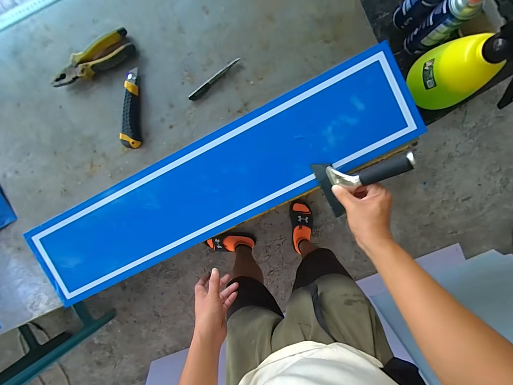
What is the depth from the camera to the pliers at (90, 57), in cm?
49.4
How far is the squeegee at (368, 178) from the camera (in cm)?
42.7
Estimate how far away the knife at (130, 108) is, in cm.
50.4
